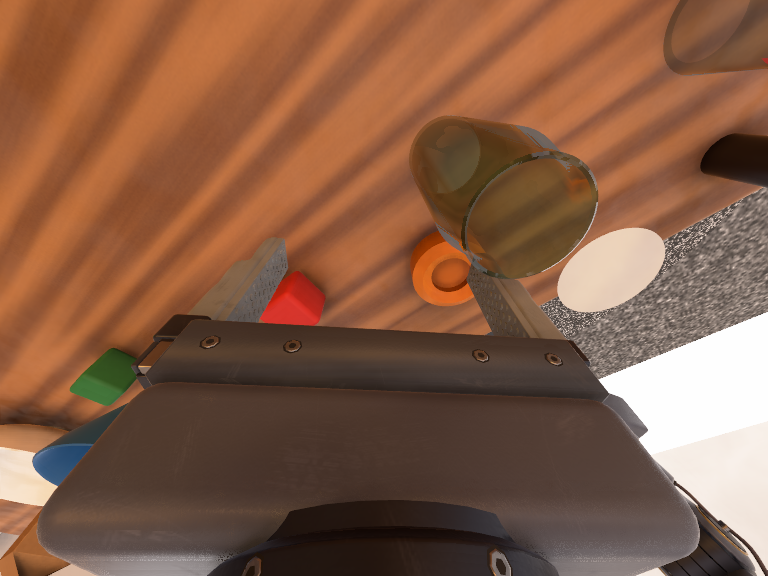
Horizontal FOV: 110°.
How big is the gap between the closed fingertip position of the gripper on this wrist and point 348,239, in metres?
0.09

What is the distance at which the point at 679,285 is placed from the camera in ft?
4.58

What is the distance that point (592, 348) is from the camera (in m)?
1.66

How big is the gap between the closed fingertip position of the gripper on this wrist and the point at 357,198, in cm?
8.8

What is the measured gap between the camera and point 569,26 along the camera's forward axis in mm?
169

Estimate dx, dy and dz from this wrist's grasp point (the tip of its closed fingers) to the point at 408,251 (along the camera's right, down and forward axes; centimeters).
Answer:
(2.5, -1.8, 9.2)

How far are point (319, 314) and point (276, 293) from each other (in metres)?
0.04

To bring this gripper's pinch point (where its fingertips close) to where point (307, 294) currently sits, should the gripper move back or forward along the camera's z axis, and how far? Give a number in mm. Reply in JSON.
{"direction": "forward", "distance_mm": 89}

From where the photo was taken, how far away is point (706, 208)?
0.24 m

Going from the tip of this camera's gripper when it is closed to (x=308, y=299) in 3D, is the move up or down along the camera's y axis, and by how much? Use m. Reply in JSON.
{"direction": "down", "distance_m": 0.027}

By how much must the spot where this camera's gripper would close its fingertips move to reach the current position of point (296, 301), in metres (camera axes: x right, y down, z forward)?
(-0.074, 0.029, 0.072)

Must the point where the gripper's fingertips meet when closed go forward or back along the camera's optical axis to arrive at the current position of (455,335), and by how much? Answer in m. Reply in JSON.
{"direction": "back", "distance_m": 0.084}

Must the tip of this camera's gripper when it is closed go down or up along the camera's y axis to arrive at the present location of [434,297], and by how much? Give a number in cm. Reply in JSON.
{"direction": "down", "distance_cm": 2.6}

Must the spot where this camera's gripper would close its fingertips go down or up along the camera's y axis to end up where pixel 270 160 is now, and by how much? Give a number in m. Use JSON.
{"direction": "up", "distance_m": 0.082}

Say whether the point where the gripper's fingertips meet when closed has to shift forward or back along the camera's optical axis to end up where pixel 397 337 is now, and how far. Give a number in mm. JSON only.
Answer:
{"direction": "back", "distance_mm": 87}

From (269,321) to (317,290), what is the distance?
0.174ft

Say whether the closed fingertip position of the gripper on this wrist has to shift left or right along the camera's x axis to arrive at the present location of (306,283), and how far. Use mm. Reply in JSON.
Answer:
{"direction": "left", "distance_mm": 73}

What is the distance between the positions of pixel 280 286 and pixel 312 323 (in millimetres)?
47

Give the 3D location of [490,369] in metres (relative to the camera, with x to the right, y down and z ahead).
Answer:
(0.028, 0.021, 0.070)

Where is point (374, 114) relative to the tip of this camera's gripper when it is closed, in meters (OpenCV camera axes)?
(-0.005, -0.108, 0.030)
